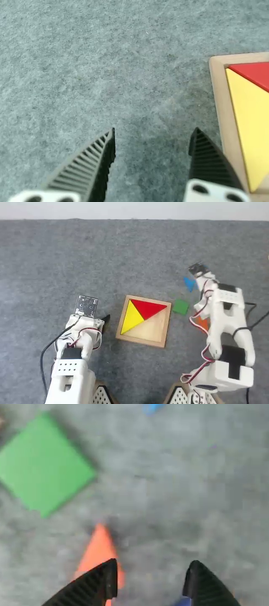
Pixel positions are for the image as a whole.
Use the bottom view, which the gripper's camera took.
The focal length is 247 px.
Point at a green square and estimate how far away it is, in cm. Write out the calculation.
Location: (40, 464)
Opposite edges: (13, 495), (71, 441)
Apparent size = √((71 - 13)² + (495 - 441)²) = 79 px
Real size ≈ 3.8 cm
Depth = focal length × real size / apparent size = 247 × 3.8 / 79 = 11.9 cm
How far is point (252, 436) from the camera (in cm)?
12.8
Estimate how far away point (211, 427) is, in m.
0.12
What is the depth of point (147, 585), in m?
0.15
